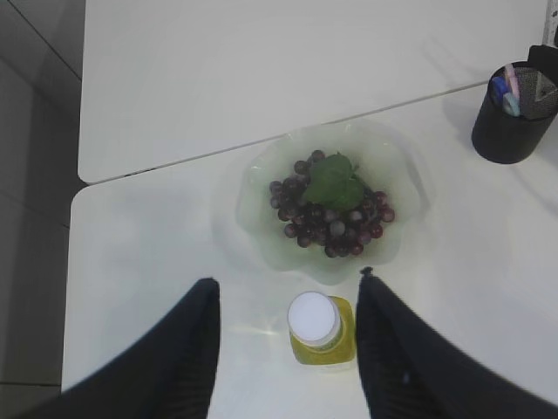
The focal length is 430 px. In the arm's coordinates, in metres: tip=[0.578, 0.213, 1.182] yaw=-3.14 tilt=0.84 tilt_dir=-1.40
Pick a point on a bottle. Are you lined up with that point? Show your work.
Bottle: at (320, 327)
Spot straight below the gripper: (348, 383)
Gap right in the image: about -0.012 m
Gap up in the image: about 0.030 m
Image right, in the arm's axes = (cos(yaw), sin(yaw)) = (cos(-3.14), sin(-3.14)) = (-1.000, -0.002)
Image up, in the arm's axes = (-sin(yaw), cos(yaw)) = (0.002, -1.000)
Move = gap right * image right + gap up * image up = -0.012 * (-1.000, -0.002) + 0.030 * (0.002, -1.000) = (0.012, -0.030) m
Target = tip + move = (0.578, 0.213) + (0.012, -0.030) = (0.590, 0.183) m
Distance to move = sqrt(0.012^2 + (-0.030)^2) = 0.032 m
Lined up (within 0.02 m)? 0.032 >= 0.02, so no
